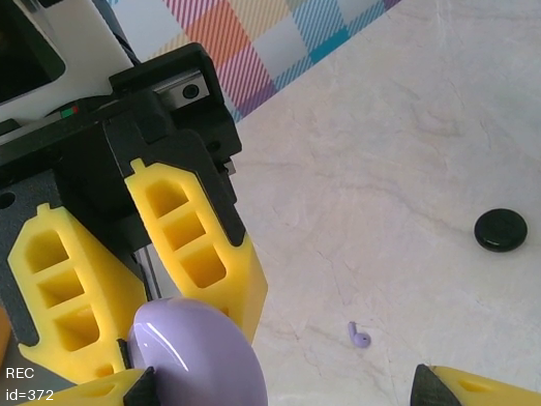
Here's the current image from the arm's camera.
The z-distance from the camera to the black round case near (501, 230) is 418 mm.
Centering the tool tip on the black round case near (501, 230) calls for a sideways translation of 226 mm right.
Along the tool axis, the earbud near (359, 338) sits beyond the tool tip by 276 mm.
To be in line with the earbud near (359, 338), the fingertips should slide 83 mm right.
